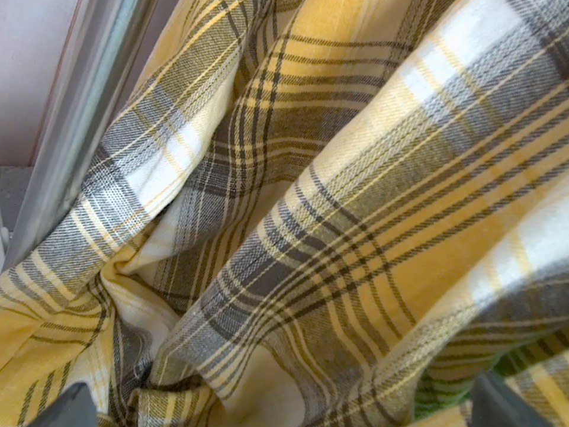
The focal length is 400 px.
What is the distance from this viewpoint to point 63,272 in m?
0.22

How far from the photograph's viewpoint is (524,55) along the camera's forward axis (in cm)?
12.3

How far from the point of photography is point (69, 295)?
225mm

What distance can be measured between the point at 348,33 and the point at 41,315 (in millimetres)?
214

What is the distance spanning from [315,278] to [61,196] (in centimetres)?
13.1

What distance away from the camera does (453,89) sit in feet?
0.44

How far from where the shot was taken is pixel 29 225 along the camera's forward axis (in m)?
0.21

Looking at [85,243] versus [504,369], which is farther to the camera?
[85,243]

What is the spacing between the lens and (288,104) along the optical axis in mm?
195

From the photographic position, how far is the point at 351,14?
0.17m

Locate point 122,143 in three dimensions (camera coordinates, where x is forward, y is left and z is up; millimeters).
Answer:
(202, 83, 34)

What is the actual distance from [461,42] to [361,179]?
57 mm

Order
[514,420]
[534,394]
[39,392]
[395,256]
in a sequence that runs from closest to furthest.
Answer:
1. [514,420]
2. [534,394]
3. [395,256]
4. [39,392]

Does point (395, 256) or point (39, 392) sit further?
point (39, 392)

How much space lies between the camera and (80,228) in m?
0.21

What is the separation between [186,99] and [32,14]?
0.24 metres

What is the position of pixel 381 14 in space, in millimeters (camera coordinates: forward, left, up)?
(165, -42, 81)

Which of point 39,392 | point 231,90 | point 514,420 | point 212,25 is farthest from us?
point 39,392

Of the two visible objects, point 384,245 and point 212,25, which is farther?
point 212,25

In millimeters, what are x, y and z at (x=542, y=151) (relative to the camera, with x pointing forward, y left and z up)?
(133, -87, 20)

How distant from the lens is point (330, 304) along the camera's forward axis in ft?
0.61

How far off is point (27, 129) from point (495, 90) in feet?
1.43
